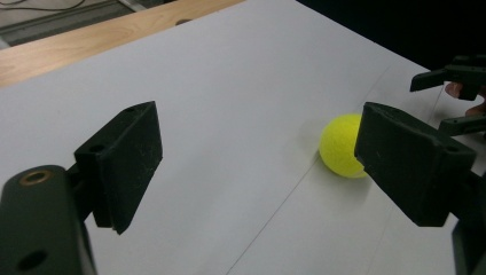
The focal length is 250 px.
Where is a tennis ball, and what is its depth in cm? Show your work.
Position in the image: (339, 132)
Edge pixels: (338, 117), (344, 175)
Size in pixels = √((344 − 338)² + (175 − 117)²) = 58 px
Physical size ≈ 5.9 cm
Depth = focal length × physical size ÷ size in pixels = 250 × 5.9 ÷ 58 = 25.4 cm
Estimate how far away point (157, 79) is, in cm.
31.7
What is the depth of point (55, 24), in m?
1.489
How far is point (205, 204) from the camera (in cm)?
22.7
